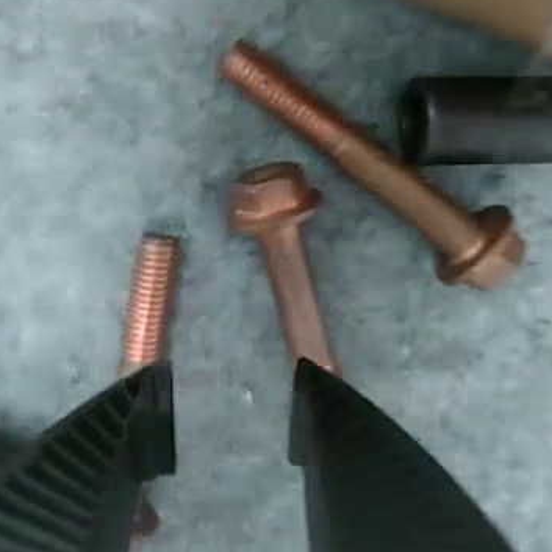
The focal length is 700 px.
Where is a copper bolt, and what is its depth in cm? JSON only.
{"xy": [274, 199], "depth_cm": 14.0}
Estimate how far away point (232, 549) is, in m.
0.178
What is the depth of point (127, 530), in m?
0.108
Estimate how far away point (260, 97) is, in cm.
14.4
